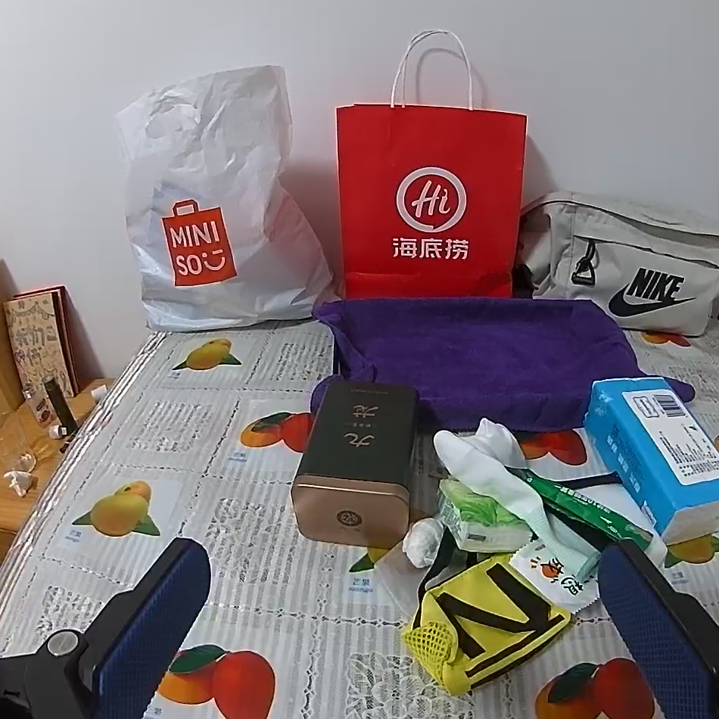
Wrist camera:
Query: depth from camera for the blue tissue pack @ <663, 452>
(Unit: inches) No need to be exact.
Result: Roughly 13 in.
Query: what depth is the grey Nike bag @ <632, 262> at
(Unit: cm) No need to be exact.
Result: Roughly 56 cm.
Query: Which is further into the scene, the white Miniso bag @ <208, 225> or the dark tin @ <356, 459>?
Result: The white Miniso bag is deeper.
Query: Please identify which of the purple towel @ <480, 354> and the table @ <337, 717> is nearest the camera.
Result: The table, I think.
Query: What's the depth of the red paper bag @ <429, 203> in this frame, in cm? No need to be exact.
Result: It's 53 cm away.
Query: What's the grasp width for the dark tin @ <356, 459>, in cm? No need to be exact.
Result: Looks like 8 cm.
